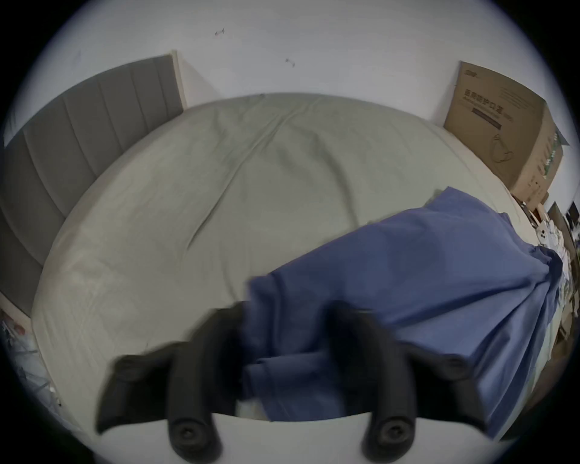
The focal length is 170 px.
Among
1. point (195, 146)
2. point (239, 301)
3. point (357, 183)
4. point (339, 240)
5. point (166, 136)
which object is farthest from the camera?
point (166, 136)

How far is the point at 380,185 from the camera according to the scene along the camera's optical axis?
186 mm

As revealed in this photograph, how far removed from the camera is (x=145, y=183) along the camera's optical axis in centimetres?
21.2

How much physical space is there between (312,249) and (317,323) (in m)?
0.06

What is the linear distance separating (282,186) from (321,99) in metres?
0.62

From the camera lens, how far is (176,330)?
0.09 m

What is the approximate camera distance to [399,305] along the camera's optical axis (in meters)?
0.12

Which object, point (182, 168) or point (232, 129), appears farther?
point (232, 129)

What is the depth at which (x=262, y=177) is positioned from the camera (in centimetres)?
19.5

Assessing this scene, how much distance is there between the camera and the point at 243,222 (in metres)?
0.15

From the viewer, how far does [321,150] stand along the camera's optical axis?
23.7cm

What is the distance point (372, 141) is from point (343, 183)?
0.17 m

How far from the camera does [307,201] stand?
16.8 cm

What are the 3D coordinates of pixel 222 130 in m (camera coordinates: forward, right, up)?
(0.322, -0.152, 0.231)

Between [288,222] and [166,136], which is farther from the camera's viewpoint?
[166,136]

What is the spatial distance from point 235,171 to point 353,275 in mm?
185

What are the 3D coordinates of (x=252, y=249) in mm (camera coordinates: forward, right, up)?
(136, -31, -14)

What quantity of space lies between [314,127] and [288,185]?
0.677ft

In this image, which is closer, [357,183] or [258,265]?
[258,265]

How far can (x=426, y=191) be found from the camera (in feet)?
0.61

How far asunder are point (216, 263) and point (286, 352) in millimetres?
88

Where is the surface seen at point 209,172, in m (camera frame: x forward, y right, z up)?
(0.210, -0.110, 0.082)

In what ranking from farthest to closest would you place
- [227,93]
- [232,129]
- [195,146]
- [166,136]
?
[227,93] → [166,136] → [232,129] → [195,146]
